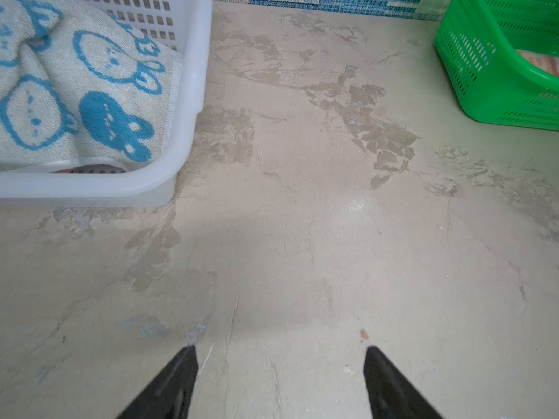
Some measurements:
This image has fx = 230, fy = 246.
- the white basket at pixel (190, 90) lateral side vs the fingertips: left
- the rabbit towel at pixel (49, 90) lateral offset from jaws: 16 cm left
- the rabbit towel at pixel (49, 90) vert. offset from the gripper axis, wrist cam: 8 cm up
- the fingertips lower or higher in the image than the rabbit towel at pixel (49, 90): lower
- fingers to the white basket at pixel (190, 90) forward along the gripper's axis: 12 cm
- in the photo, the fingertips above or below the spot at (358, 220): below
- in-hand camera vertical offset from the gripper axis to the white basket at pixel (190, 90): 8 cm up
